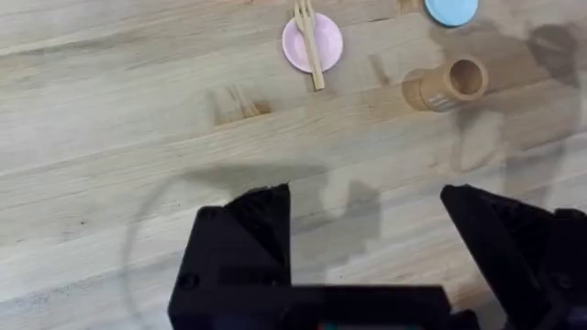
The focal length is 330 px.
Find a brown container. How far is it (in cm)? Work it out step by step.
Pixel: (447, 84)
Edge pixels: (444, 64), (464, 104)
Span in the image = √((464 − 444)² + (104 − 64)²) = 45 px
Actual span ≈ 5.5 cm
Distance = focal length × actual span ÷ span in the image = 330 × 5.5 ÷ 45 = 40.3 cm
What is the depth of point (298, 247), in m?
0.420
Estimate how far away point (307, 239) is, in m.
0.422
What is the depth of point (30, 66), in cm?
38.9
